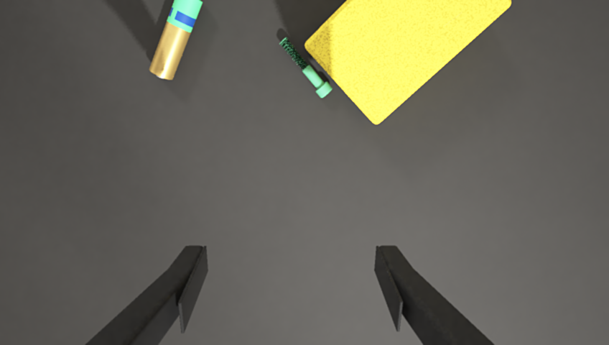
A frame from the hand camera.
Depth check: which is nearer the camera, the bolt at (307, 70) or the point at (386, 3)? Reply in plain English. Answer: Looking at the bolt at (307, 70) and the point at (386, 3), the camera sits closer to the point at (386, 3).
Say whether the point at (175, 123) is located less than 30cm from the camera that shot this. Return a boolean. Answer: True
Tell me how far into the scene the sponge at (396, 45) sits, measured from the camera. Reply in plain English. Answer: The depth of the sponge at (396, 45) is 19.5cm.
